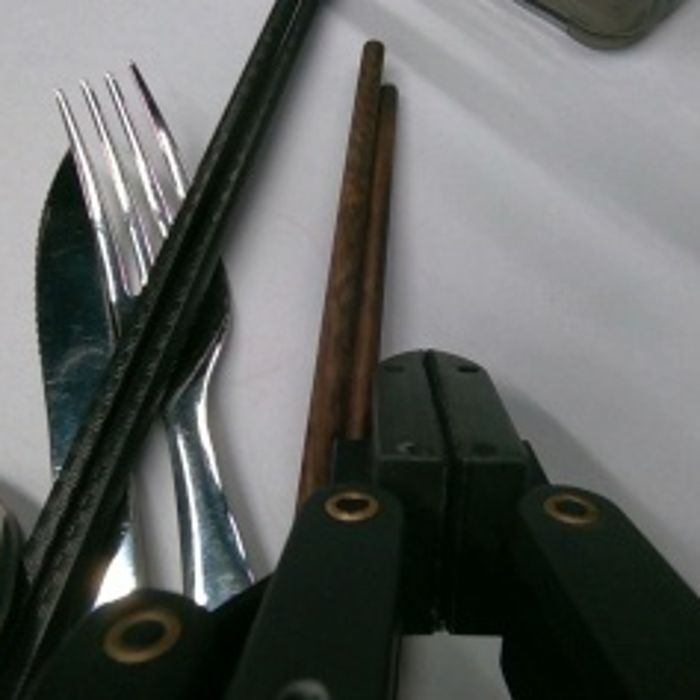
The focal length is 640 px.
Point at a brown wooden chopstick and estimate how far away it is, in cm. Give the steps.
Position in the image: (352, 285)
Opposite edges: (331, 270), (383, 277)
Apparent span = sqrt((383 - 331)^2 + (277 - 270)^2) = 52 px
Physical span ≈ 1.0 cm
Distance from the camera = focal length * physical span / apparent span = 640 * 1.0 / 52 = 12.3 cm
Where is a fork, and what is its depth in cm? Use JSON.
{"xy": [122, 211], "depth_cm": 13.7}
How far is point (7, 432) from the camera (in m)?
0.122
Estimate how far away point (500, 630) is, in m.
0.074
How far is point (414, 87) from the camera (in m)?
0.142
